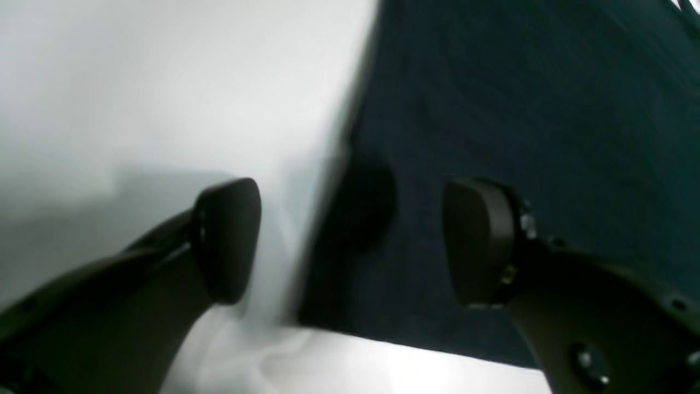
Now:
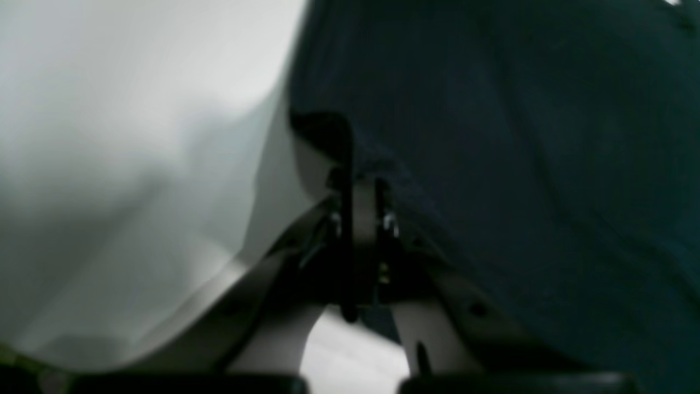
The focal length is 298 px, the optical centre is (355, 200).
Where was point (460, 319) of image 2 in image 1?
on the gripper
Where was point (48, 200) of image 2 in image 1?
out of view
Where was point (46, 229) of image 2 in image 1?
out of view
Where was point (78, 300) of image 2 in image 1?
out of view
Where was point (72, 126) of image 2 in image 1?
out of view
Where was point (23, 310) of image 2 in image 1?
out of view
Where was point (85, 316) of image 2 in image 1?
out of view
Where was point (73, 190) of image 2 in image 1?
out of view
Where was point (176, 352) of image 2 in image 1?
on the gripper
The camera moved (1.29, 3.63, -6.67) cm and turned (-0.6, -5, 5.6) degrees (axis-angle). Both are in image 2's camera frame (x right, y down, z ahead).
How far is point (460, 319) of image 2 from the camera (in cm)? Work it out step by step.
Match in image 1: it moves with the camera, so can't triangulate
Depth ≈ 5.8 cm
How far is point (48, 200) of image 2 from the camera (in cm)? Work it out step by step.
Match in image 1: out of view, so can't triangulate
Depth ≈ 14.6 cm
